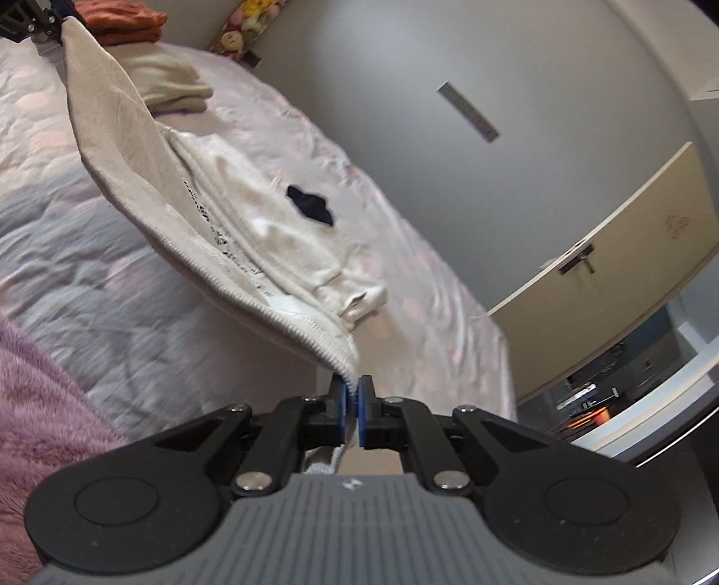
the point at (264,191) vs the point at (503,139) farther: point at (503,139)
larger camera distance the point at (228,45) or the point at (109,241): point at (228,45)
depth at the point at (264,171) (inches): 28
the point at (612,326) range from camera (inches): 68
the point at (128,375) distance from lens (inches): 11
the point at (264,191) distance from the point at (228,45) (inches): 76
